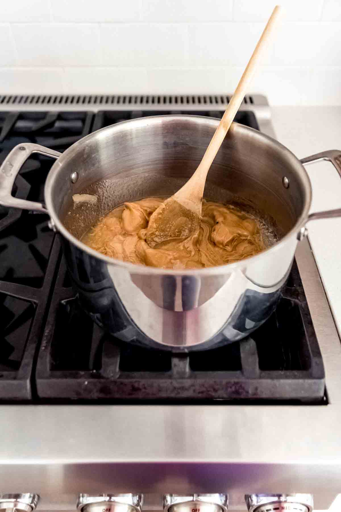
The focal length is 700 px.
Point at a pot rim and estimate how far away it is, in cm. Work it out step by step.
Pixel: (156, 270)
Opposite edges: (44, 190), (310, 206)
Span in the image = sqrt((310 - 44)^2 + (206 - 190)^2) = 266 px
Physical span ≈ 23.7 cm
Depth = focal length * physical span / span in the image = 700 * 23.7 / 266 = 62.4 cm
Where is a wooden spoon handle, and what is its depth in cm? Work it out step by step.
Pixel: (238, 96)
Opposite edges: (201, 194), (280, 6)
Span in the image = sqrt((280 - 201)^2 + (194 - 6)^2) = 204 px
Physical span ≈ 21.2 cm
Depth = focal length * physical span / span in the image = 700 * 21.2 / 204 = 72.7 cm
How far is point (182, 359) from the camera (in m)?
0.657
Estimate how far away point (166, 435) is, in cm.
62.2
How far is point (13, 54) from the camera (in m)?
0.998
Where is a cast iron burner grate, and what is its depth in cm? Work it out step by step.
Pixel: (181, 375)
Opposite edges: (38, 359), (322, 363)
Span in the image = sqrt((322 - 38)^2 + (363 - 359)^2) = 284 px
Physical span ≈ 26.8 cm
Depth = focal length * physical span / span in the image = 700 * 26.8 / 284 = 66.1 cm
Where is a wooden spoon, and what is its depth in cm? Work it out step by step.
Pixel: (193, 191)
Opposite edges: (152, 247), (278, 7)
Span in the image = sqrt((278 - 152)^2 + (247 - 7)^2) = 271 px
Physical span ≈ 30.2 cm
Depth = focal length * physical span / span in the image = 700 * 30.2 / 271 = 78.0 cm
